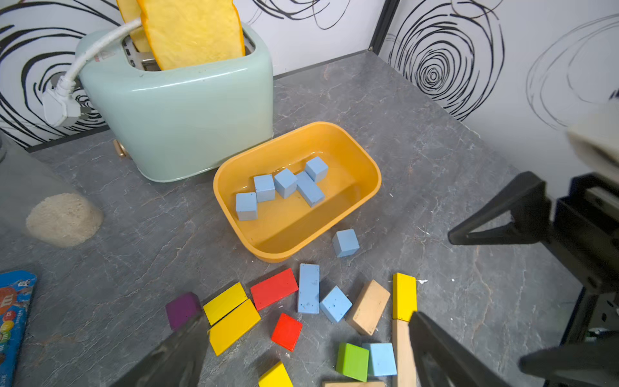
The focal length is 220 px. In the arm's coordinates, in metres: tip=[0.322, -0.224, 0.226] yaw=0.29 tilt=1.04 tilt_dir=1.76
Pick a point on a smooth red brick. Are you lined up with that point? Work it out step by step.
Smooth red brick: pixel (274, 287)
Spot straight below the gripper: (280, 331)
Error right in the image ≈ -0.010 m
Error up in the image ≈ 0.049 m
Image right, in the arm's axes = (cos(yaw), sin(yaw)) = (cos(0.29), sin(0.29)) = (0.958, 0.286)
Image up, in the arm's axes = (-sin(yaw), cos(yaw)) = (-0.286, 0.958)
Move = error right · image right + error up · image up = -0.010 · (0.958, 0.286) + 0.049 · (-0.286, 0.958) = (-0.024, 0.044) m
Target = tip + move = (0.322, -0.224) + (-0.024, 0.044) = (0.298, -0.180) m
Length of the move = √((-0.024)² + 0.044²) = 0.050 m
Lined up (within 0.02 m)? 0.050 ≥ 0.02, so no
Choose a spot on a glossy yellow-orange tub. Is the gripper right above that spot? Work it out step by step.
Glossy yellow-orange tub: pixel (288, 227)
Spot straight below the gripper: (280, 331)
Error right in the image ≈ 0.005 m
Error up in the image ≈ 0.136 m
Image right, in the arm's axes = (cos(yaw), sin(yaw)) = (cos(0.29), sin(0.29)) = (0.958, 0.286)
Image up, in the arm's axes = (-sin(yaw), cos(yaw)) = (-0.286, 0.958)
Move = error right · image right + error up · image up = 0.005 · (0.958, 0.286) + 0.136 · (-0.286, 0.958) = (-0.034, 0.132) m
Target = tip + move = (0.322, -0.224) + (-0.034, 0.132) = (0.288, -0.092) m
Length of the move = √((-0.034)² + 0.132²) = 0.136 m
Lined up (within 0.02 m)? 0.136 ≥ 0.02, so no
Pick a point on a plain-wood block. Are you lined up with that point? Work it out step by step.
Plain-wood block: pixel (368, 307)
Spot straight below the gripper: (280, 331)
Error right in the image ≈ 0.114 m
Error up in the image ≈ 0.026 m
Image right, in the arm's axes = (cos(yaw), sin(yaw)) = (cos(0.29), sin(0.29)) = (0.958, 0.286)
Image up, in the arm's axes = (-sin(yaw), cos(yaw)) = (-0.286, 0.958)
Move = error right · image right + error up · image up = 0.114 · (0.958, 0.286) + 0.026 · (-0.286, 0.958) = (0.102, 0.058) m
Target = tip + move = (0.322, -0.224) + (0.102, 0.058) = (0.424, -0.166) m
Length of the move = √(0.102² + 0.058²) = 0.117 m
Lined up (within 0.02 m)? 0.117 ≥ 0.02, so no
